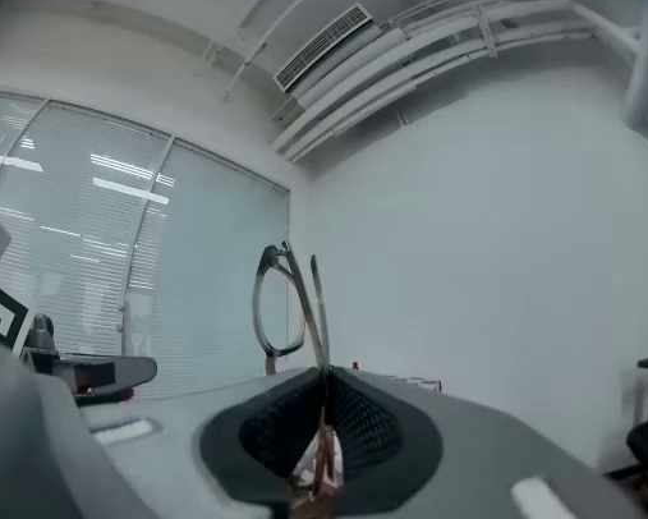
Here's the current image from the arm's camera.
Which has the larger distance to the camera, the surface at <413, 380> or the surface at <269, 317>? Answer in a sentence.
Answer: Of the surface at <413, 380> and the surface at <269, 317>, the one farther from the camera is the surface at <269, 317>.
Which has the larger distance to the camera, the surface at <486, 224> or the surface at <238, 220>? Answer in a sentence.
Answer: Of the surface at <486, 224> and the surface at <238, 220>, the one farther from the camera is the surface at <238, 220>.
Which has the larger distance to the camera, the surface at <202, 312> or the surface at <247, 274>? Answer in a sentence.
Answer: Of the surface at <202, 312> and the surface at <247, 274>, the one farther from the camera is the surface at <247, 274>.
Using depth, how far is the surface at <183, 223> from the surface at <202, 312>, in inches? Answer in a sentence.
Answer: As the crow flies, the surface at <183, 223> to the surface at <202, 312> is 22.9 inches.
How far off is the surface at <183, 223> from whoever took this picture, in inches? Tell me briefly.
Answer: The surface at <183, 223> is at a depth of 42.5 inches.
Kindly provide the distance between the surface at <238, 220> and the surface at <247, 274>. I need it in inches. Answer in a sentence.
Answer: The surface at <247, 274> lies at a distance from the surface at <238, 220> of about 16.2 inches.
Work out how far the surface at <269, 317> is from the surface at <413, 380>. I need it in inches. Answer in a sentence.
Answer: In the real scene, the surface at <269, 317> and the surface at <413, 380> are separated by 41.6 inches, point to point.
